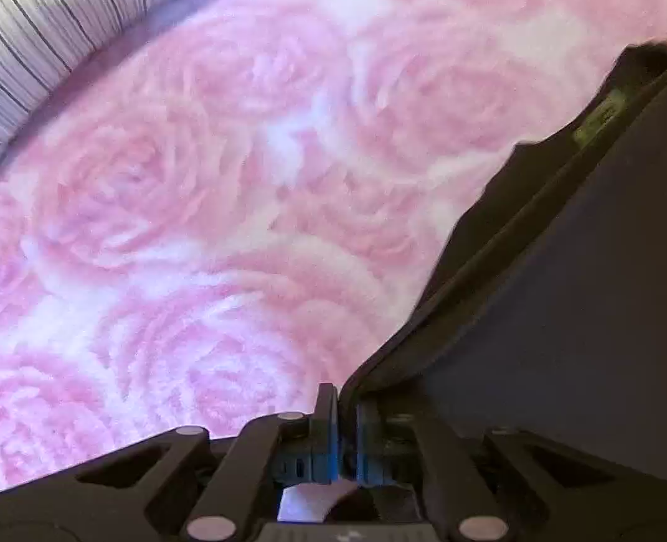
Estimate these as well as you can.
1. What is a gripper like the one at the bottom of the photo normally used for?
Grasping and moving objects
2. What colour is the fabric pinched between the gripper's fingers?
Black or very dark grey
3. depth from camera for the spot at (x=473, y=540)
I need it in centimeters. Tell me briefly.
Approximately 5.9 cm.
4. Tell me which of the spot at (x=134, y=152) and the spot at (x=135, y=368) is more distant from the lens. Tell me briefly.
It's the spot at (x=134, y=152).
5. What's the distance to the pink rose-patterned bedspread at (x=183, y=198) from the camera position in centimeters? Tell me briefly.
Looks like 24.0 cm.
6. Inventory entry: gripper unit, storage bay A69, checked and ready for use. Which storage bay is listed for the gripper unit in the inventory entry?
The gripper unit is listed in storage bay A69.
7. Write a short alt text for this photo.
Robot gripper holding dark fabric over floral bedding
